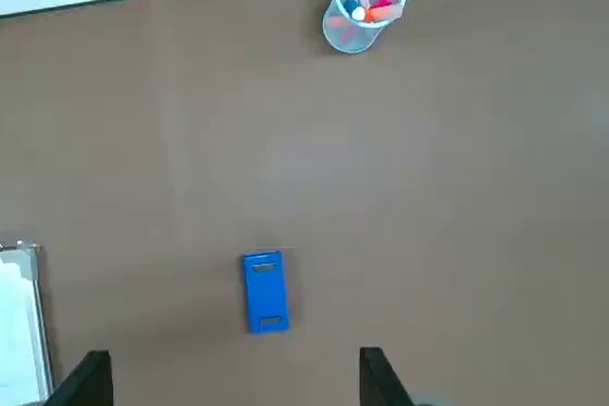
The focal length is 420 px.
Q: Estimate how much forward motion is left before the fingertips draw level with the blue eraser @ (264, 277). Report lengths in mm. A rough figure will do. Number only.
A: 406
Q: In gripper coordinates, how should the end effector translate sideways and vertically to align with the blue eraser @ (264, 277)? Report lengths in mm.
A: 10 right / 92 down
